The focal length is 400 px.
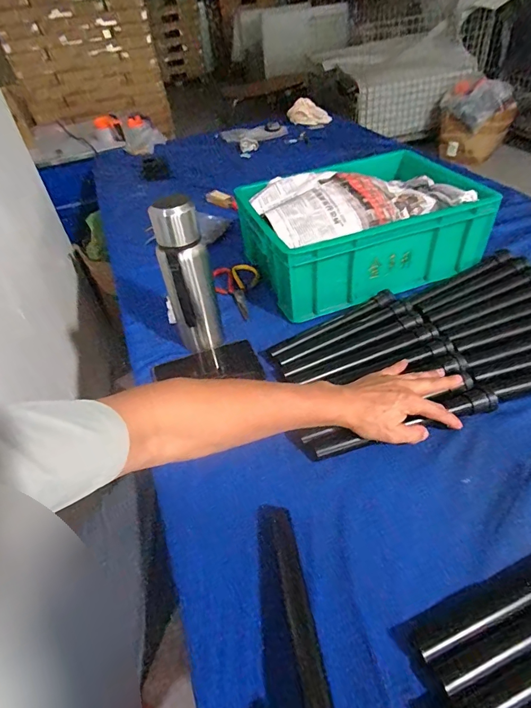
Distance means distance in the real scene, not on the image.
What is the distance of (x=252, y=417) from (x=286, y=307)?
323mm

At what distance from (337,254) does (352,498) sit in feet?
1.205

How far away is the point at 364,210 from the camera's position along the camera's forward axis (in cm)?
69.2

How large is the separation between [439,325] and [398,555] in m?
0.364

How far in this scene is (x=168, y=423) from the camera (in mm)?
374

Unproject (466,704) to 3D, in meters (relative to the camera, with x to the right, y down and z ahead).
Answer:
(0.158, 0.276, 0.319)

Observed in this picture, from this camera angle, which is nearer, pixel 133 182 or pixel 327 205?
pixel 327 205

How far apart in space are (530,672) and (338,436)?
0.271 meters

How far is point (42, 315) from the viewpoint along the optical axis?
1.261 meters

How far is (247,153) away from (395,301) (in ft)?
3.163

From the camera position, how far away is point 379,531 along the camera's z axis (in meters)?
0.445

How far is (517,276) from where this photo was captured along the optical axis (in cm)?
70.7

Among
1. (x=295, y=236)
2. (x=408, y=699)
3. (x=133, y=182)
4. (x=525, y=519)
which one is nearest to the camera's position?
(x=408, y=699)

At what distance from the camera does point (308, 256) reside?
62.6 centimetres

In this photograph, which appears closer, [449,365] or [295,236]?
[449,365]

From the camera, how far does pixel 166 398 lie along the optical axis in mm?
379

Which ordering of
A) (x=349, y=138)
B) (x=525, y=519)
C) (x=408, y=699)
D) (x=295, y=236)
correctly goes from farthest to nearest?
(x=349, y=138) → (x=295, y=236) → (x=525, y=519) → (x=408, y=699)

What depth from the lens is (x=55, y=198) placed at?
1.611m

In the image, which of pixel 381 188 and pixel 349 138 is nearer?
pixel 381 188

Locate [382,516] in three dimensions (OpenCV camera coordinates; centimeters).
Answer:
(13.2, 18.3, 45.6)

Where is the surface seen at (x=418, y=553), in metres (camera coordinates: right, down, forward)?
(0.160, 0.209, 0.423)

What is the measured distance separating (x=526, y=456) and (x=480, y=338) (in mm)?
198

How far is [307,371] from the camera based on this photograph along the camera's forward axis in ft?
1.979
